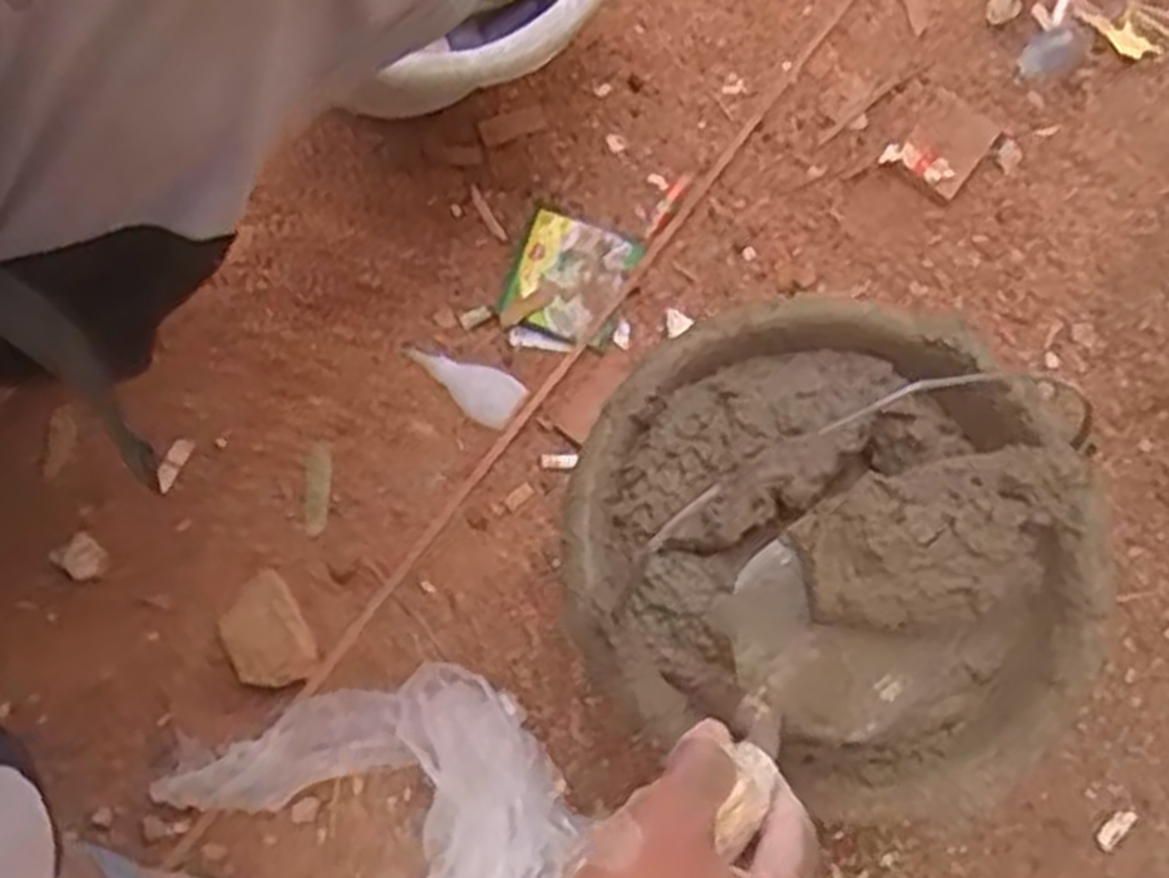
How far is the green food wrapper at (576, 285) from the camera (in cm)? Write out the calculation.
Endpoints: (591, 223), (539, 348)
Actual span ≈ 8.9 cm
Span in the image = √((591 - 539)² + (348 - 223)²) = 135 px
Focal length ≈ 1140 px
Distance = focal length · actual span / span in the image = 1140 · 8.9 / 135 = 75.2 cm
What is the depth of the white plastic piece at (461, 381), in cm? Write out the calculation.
Endpoints: (404, 350), (520, 408)
Actual span ≈ 8.4 cm
Span in the image = √((520 - 404)² + (408 - 350)²) = 130 px
Distance = focal length · actual span / span in the image = 1140 · 8.4 / 130 = 73.7 cm
